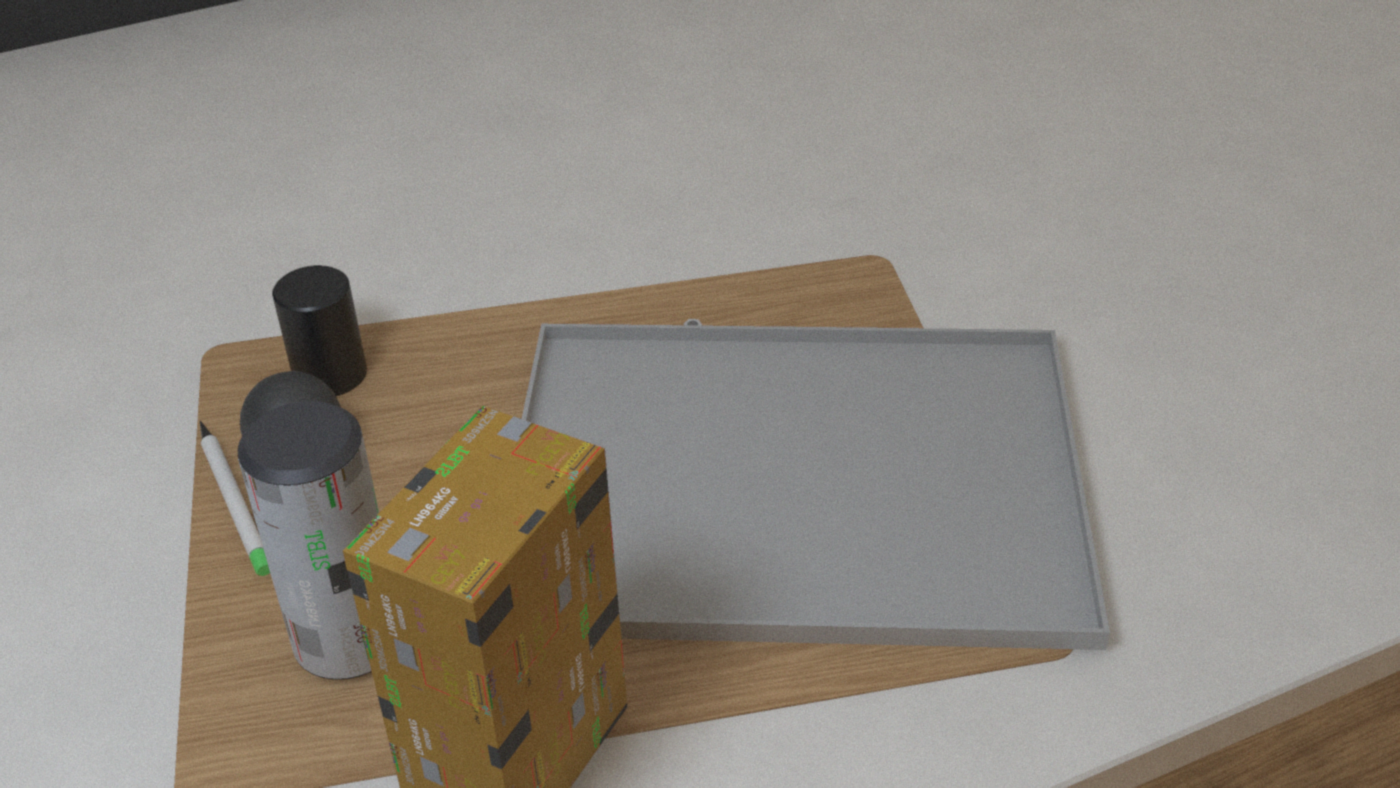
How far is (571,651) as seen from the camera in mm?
674

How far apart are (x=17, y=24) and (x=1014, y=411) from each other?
0.833 metres

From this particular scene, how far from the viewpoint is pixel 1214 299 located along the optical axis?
38.42 inches

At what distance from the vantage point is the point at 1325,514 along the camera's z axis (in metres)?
0.835

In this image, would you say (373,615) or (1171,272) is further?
(1171,272)

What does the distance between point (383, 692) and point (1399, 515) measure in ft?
1.709

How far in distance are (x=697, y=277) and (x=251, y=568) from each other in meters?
0.332

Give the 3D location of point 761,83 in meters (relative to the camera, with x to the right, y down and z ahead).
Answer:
(0.045, -0.227, 1.187)

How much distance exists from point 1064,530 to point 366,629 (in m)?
0.370

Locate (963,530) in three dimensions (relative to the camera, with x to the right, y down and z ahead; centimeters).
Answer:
(13.4, 6.9, 82.7)

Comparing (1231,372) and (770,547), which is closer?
(770,547)

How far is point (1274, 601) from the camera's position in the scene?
79.1 cm

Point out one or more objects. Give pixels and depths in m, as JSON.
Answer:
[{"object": "pen", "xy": [234, 501], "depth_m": 0.849}, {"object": "can", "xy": [312, 525], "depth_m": 0.697}]

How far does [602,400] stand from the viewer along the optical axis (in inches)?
35.93

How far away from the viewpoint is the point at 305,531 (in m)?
0.699

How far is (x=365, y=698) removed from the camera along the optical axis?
75.8cm

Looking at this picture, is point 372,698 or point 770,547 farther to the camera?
point 770,547

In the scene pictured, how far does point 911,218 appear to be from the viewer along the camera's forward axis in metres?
1.050
